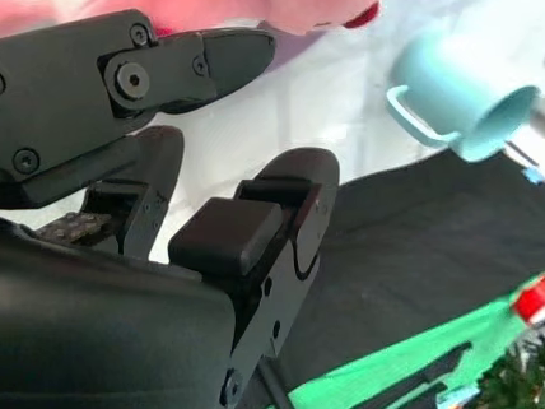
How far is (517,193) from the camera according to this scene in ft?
3.038

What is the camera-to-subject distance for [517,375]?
118.48 inches

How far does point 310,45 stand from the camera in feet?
1.147

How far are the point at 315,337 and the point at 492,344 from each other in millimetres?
474

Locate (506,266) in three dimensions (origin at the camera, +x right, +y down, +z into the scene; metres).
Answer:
(0.387, 0.103, 0.854)

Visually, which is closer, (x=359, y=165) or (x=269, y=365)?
(x=359, y=165)

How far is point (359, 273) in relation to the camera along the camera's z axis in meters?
0.824

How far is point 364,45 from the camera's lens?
378 mm

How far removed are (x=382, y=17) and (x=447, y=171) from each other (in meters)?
0.635

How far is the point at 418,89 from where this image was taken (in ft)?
1.278

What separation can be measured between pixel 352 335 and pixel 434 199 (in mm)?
303

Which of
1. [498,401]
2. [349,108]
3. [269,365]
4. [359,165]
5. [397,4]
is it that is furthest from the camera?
[498,401]

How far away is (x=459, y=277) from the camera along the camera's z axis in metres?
0.838

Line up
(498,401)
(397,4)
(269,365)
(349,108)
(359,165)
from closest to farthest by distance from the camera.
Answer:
1. (397,4)
2. (349,108)
3. (359,165)
4. (269,365)
5. (498,401)

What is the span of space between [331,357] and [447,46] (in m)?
0.509

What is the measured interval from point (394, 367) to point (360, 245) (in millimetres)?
205

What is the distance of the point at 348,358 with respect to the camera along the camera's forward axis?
759 millimetres

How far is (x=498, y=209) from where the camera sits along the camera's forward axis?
0.907 meters

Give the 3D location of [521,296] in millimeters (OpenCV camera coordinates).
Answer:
(414, 152, 860)

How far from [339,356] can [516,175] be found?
1.594ft

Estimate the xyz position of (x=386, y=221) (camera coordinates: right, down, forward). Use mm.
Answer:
(197, 28, 887)

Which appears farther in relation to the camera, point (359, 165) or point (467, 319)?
point (467, 319)
